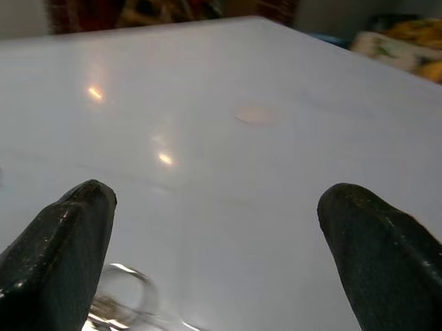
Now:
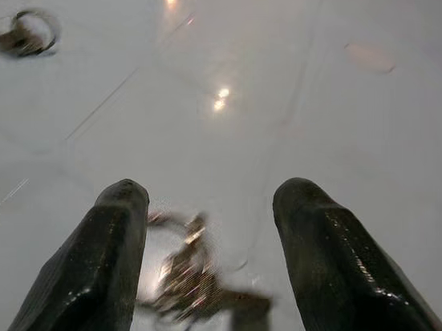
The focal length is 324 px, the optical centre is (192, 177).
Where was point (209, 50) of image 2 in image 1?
[119, 145]
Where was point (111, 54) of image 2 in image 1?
[39, 170]
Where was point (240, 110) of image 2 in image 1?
[150, 189]
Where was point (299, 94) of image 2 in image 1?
[195, 163]
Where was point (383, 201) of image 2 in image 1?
[267, 229]
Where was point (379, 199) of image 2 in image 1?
[264, 229]
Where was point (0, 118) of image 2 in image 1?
out of view
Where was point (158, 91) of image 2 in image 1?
hidden
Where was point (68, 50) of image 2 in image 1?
[3, 176]
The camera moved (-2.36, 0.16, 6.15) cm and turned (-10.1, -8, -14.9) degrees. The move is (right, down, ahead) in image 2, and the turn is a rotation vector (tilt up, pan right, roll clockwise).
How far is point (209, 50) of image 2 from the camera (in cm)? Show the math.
In image 1: (119, 145)
Lens distortion: small
Corrected for the turn = (119, 145) rotated by (10.1, 8, 14.9) degrees = (181, 75)
Shift in x = 181 - 209 = -28 px
Pixels from centre = 181 - 192 = -11 px
Depth = (focal length * move right - pixels from centre * move ahead) / shift = (324 * (-2.36) - (-11) * 6.15) / (-28) = (-764.64 - (-67.65)) / (-28) = -696.99 / (-28) = 24.9 cm
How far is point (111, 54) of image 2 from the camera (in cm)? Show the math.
In image 1: (39, 170)
Lens distortion: small
Corrected for the turn = (39, 170) rotated by (10.1, 8, 14.9) degrees = (101, 82)
Shift in y = 82 - 54 = 28 px
Pixels from centre = 82 - 177 = -95 px
Depth = (focal length * move down - pixels from centre * move ahead) / shift = (324 * 0.16 - (-95) * 6.15) / 28 = (51.84 - (-584.25)) / 28 = 636.09 / 28 = 22.7 cm
